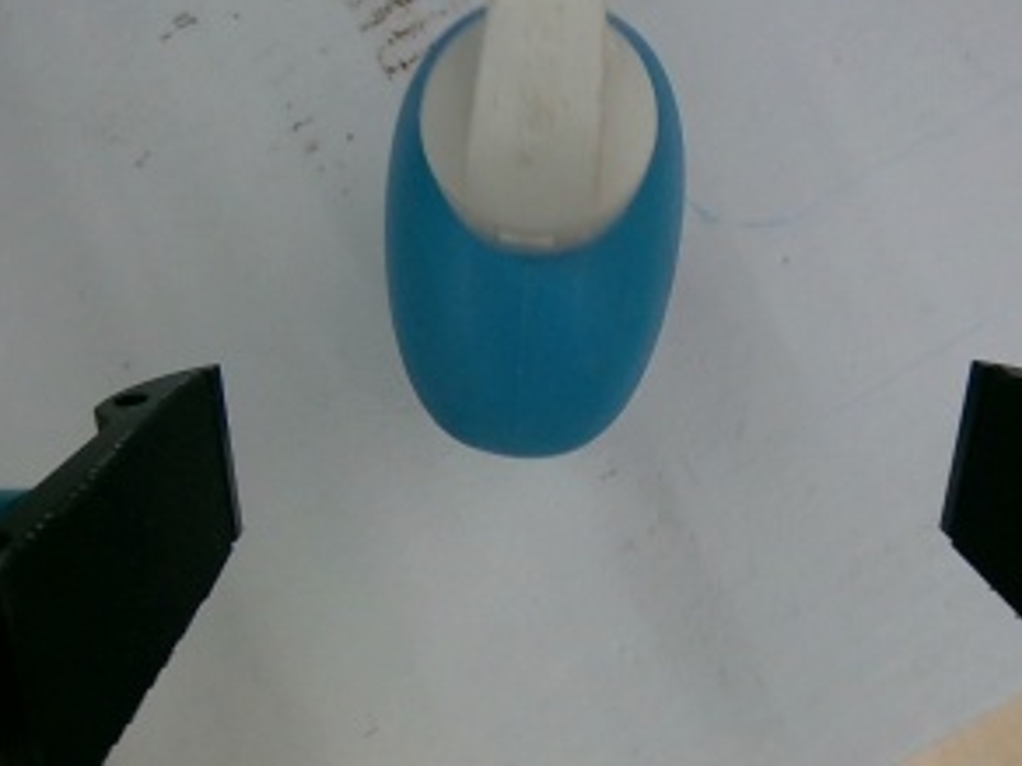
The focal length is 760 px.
### Does the white cap fit in 2 inches of space side to side?
Yes.

### What's the z-distance of the blue bottle from the camera?
3.8 inches.

### Let me know the depth of the white cap.
3.7 inches.

